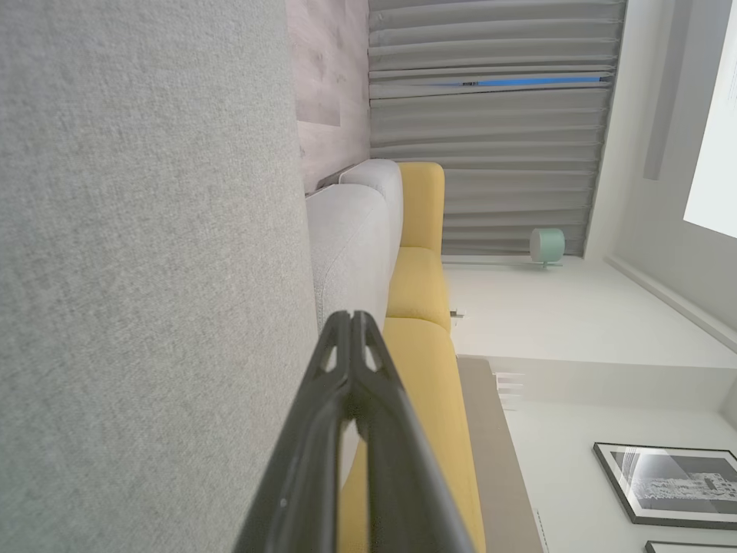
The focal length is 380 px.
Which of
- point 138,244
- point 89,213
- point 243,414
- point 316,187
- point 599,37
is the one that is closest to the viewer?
point 89,213

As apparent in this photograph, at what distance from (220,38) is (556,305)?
9.281ft

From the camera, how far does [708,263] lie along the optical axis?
249.1 centimetres

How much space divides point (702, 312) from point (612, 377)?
3.405 ft

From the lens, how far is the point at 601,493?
1.52m

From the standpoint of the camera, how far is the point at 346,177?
1.81 m

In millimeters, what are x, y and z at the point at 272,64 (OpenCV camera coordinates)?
(-73, -161, 284)

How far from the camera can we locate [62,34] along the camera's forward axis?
11.1cm

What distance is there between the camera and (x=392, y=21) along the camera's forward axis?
3.20m

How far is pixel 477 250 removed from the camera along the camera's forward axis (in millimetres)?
3796

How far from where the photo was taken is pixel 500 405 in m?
1.67

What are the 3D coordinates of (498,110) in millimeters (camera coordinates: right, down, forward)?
(1126, -1444, 3354)

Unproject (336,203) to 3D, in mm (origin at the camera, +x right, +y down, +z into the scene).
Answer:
(-96, -217, 1131)

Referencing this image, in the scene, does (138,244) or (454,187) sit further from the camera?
(454,187)

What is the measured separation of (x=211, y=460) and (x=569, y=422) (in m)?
2.17

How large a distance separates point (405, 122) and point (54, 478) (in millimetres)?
3684

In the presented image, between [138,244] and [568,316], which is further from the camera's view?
[568,316]

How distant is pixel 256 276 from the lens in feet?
0.80

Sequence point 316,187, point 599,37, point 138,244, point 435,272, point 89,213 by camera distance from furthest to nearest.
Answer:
point 599,37, point 435,272, point 316,187, point 138,244, point 89,213

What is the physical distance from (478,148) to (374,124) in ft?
3.19

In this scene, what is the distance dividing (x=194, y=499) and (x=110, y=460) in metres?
0.07

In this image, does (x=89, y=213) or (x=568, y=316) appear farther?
(x=568, y=316)

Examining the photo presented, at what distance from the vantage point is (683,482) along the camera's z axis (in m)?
1.54
